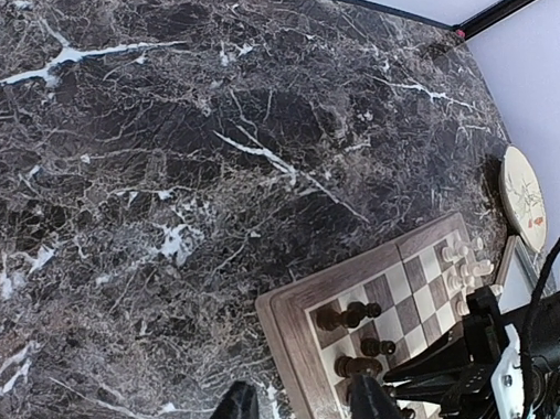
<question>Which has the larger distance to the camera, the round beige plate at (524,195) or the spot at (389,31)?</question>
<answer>The round beige plate at (524,195).</answer>
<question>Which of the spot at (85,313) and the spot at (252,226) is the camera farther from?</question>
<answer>The spot at (252,226).</answer>
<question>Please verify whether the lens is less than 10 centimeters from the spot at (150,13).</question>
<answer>No.</answer>
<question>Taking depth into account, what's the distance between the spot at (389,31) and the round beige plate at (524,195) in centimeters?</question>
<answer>39.8 centimeters.</answer>
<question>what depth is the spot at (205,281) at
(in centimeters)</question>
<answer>25.8 centimeters.</answer>
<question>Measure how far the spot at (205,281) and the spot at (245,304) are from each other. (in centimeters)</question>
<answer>3.5 centimeters.</answer>
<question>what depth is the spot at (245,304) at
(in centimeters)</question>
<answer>27.1 centimeters.</answer>
